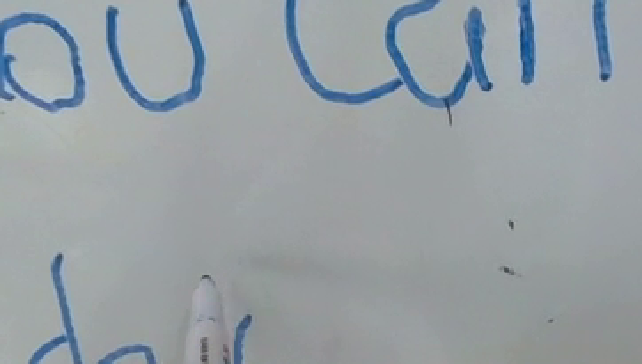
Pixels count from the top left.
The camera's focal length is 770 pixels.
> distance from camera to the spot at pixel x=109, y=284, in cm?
Approximately 23.1 centimetres
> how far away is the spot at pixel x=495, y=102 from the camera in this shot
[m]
Approximately 0.206 metres
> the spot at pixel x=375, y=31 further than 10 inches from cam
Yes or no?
No
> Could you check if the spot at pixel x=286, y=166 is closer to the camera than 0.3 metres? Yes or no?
Yes
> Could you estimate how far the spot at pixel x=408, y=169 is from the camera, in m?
Approximately 0.213 metres
